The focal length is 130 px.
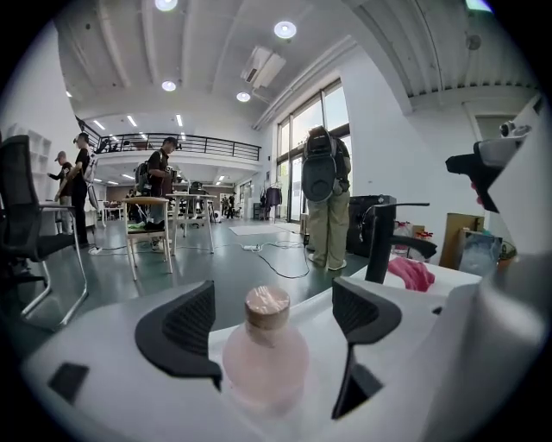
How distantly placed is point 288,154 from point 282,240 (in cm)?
382.3

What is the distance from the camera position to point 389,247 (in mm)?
191

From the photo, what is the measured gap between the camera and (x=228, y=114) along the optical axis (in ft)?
16.715

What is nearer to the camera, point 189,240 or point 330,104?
point 189,240

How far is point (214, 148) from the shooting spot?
514.2 centimetres

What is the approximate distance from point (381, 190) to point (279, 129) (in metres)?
5.403

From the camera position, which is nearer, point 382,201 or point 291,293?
point 291,293

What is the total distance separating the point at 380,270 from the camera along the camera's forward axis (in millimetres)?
198

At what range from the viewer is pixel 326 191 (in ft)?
3.889

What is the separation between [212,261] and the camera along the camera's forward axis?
142.3 cm

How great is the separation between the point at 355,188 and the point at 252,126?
6187 mm

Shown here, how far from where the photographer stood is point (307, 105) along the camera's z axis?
12.627 ft

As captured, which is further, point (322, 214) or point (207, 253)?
point (207, 253)

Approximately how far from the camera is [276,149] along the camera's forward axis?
5565mm

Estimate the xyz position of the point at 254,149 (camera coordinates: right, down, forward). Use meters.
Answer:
(-1.078, -3.549, 6.186)

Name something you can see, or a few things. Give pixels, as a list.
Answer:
- bottle [266, 356]

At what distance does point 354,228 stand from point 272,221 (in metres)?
3.709

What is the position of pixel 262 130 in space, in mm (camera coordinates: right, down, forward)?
(-658, -4697, 6151)
